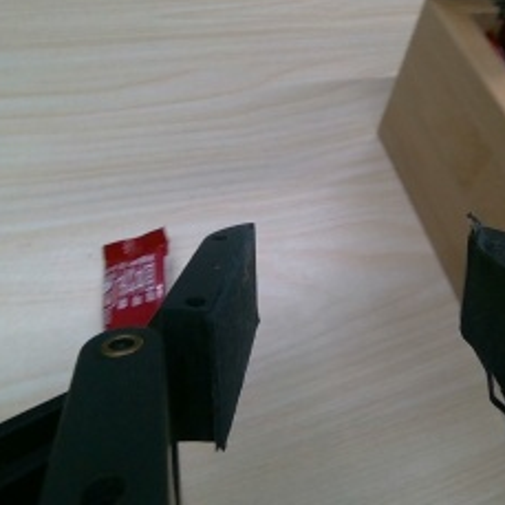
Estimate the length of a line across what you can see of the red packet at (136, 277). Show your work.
Real size ≈ 2.3 cm
Edge pixels: (104, 277), (164, 277)
Size in the image = 164 - 104 = 60 px
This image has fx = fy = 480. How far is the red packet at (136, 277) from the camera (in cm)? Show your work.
Distance from the camera = focal length · real size / size in the image = 480 · 2.3 / 60 = 18.4 cm
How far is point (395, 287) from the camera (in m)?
0.198
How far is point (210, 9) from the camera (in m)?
0.280
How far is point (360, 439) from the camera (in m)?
0.164
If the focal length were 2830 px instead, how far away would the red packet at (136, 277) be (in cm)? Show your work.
Distance from the camera = focal length · real size / size in the image = 2830 · 2.3 / 60 = 108.5 cm
